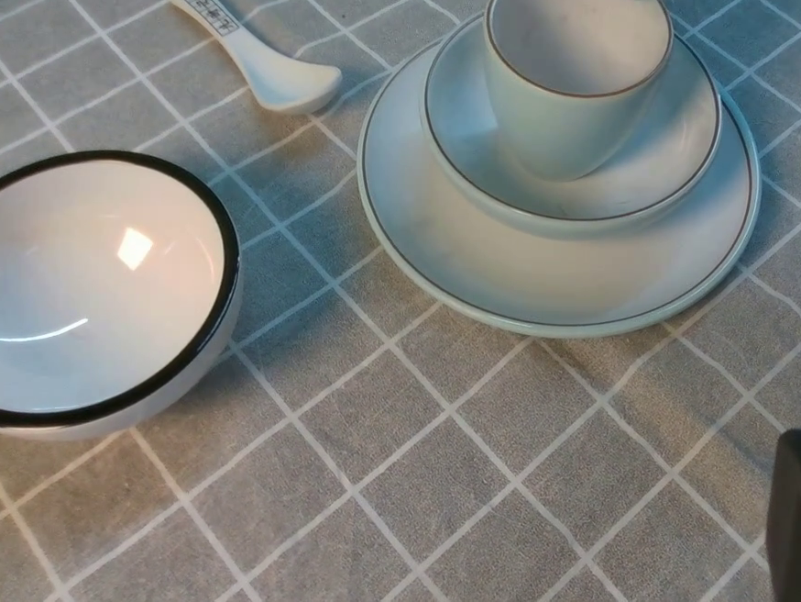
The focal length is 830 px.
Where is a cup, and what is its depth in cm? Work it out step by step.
Position in the image: (579, 40)
Edge pixels: (489, 43), (644, 108)
Size in the image = √((644 - 489)² + (108 - 43)²) = 168 px
True size ≈ 6.4 cm
Distance = focal length × true size / size in the image = 830 × 6.4 / 168 = 31.6 cm
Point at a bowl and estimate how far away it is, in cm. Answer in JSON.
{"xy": [87, 251], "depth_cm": 32.8}
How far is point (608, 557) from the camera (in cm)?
30.7
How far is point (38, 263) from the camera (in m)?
0.322
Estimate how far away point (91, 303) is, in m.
0.323
